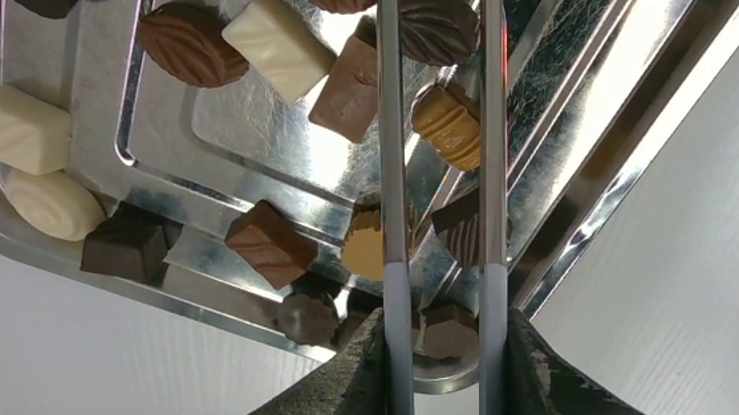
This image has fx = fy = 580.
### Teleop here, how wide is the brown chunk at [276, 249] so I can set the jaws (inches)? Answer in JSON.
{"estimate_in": 1.0}

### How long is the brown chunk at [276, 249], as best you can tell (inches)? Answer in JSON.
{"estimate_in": 1.4}

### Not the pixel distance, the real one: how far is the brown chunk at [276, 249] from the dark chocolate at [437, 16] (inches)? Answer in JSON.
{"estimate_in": 4.6}

